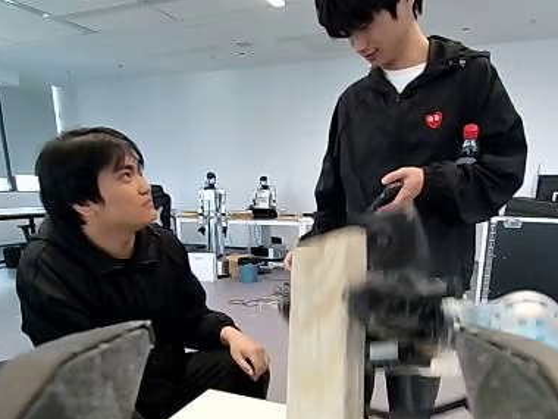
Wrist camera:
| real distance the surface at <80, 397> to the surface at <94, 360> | 0.7 centimetres |
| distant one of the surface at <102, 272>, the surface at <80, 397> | The surface at <102, 272> |
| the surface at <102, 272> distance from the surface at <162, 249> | 17.2 centimetres |
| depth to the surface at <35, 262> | 94.7 centimetres |
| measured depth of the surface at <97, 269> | 98.0 centimetres |
